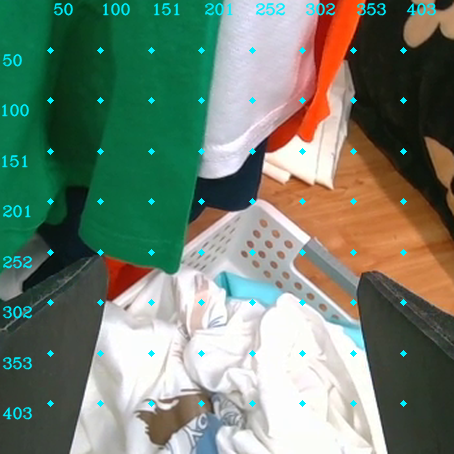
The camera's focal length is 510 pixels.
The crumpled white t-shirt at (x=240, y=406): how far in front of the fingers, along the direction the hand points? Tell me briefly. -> 0.028 metres along the approach axis.
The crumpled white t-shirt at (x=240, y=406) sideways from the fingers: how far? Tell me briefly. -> Estimate: 0.004 metres right.
